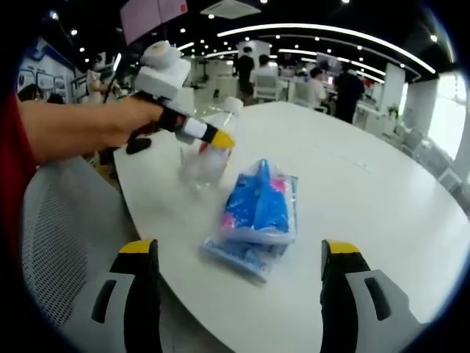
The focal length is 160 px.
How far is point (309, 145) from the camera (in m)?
0.501
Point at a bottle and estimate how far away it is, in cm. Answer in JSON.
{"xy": [206, 169], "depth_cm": 26.2}
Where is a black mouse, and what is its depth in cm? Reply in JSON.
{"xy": [137, 145], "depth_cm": 45.0}
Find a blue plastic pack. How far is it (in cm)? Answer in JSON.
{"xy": [260, 215], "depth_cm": 19.9}
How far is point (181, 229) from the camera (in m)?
0.239
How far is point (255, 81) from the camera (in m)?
2.537
